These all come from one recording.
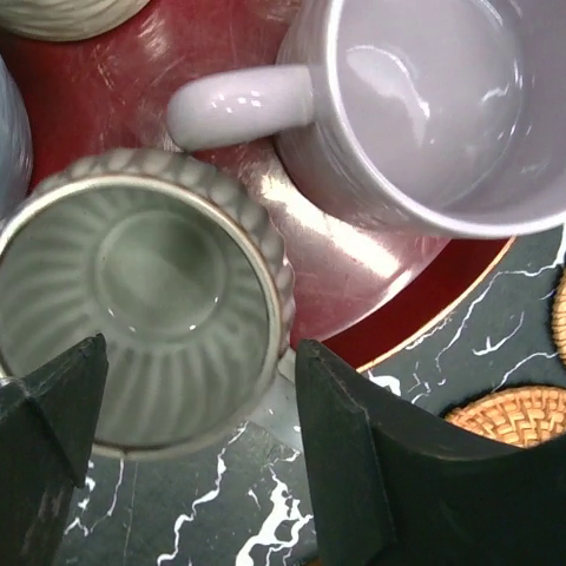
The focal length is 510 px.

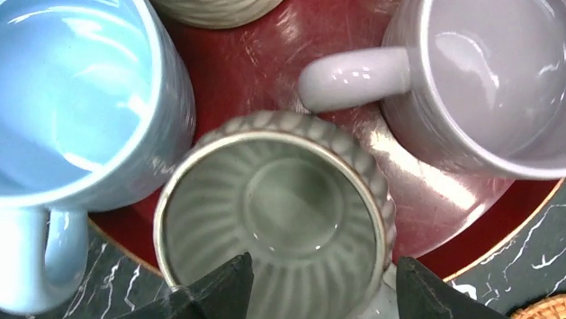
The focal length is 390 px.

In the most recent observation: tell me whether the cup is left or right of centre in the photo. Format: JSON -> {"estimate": "right"}
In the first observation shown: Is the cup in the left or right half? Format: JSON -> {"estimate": "right"}
